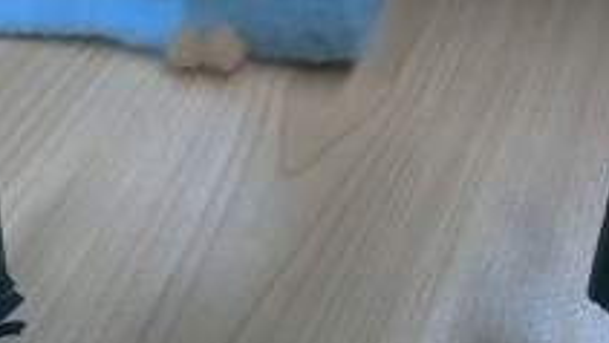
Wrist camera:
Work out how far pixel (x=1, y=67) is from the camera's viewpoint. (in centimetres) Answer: 15.0 centimetres
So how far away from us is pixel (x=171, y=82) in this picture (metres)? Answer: 0.148 metres
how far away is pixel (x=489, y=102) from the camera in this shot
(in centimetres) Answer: 14.5 centimetres
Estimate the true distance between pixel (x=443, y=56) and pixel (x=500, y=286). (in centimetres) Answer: 5.9 centimetres
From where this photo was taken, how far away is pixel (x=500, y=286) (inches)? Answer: 4.7 inches
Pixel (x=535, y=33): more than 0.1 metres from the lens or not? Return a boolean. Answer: true
